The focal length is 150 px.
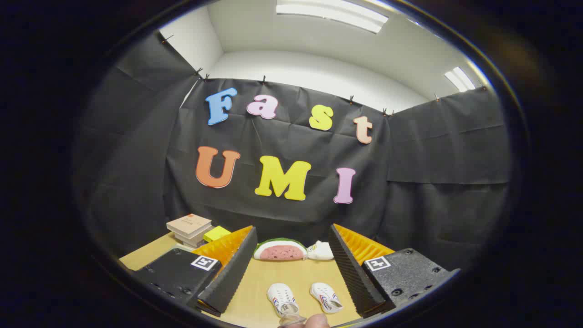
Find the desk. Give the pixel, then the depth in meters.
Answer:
(291, 275), 0.512 meters

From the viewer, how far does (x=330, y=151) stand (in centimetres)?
109.3

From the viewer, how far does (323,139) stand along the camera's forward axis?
109.0cm

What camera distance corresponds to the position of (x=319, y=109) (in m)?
1.114

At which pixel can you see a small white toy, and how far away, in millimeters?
(320, 250), 692 millimeters

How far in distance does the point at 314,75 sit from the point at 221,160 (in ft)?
4.155

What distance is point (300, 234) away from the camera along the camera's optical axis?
0.961 meters

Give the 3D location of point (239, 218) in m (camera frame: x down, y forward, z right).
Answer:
(0.404, 0.896, -0.383)

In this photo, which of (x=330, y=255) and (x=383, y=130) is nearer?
(x=330, y=255)

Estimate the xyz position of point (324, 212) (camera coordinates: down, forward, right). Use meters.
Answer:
(0.378, 1.016, 0.209)

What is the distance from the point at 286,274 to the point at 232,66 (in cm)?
201.4

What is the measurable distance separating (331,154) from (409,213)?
807 mm

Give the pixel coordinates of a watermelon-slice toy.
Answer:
(280, 250)

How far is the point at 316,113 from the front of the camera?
3.623 ft

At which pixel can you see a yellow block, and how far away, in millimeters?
[216, 233], 627 millimeters

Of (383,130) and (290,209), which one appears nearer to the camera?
(290,209)

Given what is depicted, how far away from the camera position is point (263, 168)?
39.17 inches

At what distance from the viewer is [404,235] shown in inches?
28.31

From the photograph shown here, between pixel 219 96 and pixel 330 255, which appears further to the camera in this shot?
pixel 219 96

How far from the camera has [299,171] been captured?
1.032 m

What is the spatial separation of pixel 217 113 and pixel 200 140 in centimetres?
28.2
